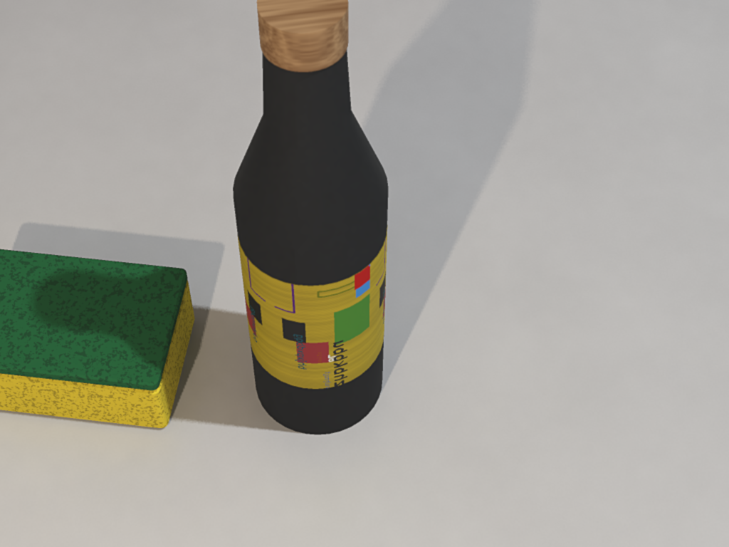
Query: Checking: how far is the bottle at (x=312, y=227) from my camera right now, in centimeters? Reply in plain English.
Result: Roughly 46.9 cm.
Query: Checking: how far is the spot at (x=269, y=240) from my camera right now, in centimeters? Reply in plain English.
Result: Roughly 47.6 cm.
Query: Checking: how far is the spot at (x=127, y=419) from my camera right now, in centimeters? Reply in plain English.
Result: Roughly 58.1 cm.
